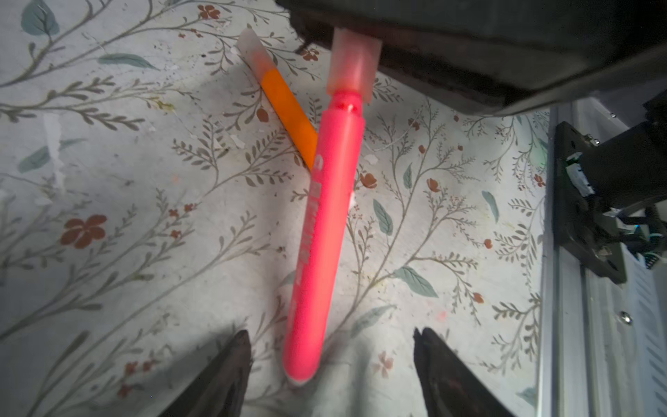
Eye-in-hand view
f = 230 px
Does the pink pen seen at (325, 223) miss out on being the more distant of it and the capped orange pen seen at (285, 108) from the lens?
Yes.

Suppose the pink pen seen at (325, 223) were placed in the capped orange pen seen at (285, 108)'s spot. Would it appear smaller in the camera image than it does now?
Yes.

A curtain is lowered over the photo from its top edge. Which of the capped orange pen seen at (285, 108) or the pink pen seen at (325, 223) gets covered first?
The capped orange pen.

